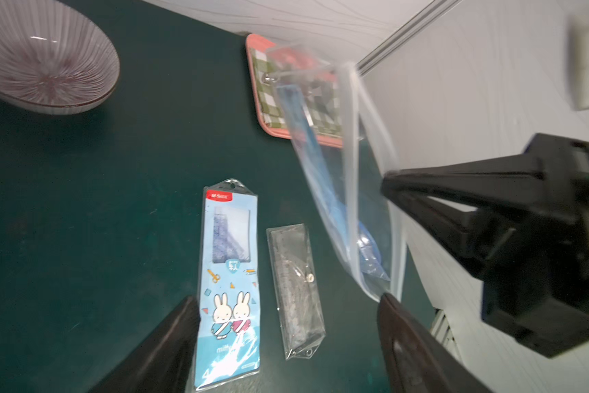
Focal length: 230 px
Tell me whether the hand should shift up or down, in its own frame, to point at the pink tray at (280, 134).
Down
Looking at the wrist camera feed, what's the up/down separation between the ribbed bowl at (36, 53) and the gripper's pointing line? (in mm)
Up by 90 mm
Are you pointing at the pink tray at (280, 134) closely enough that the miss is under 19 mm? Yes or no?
No
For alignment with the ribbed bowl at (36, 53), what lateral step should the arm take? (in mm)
Left by 251 mm
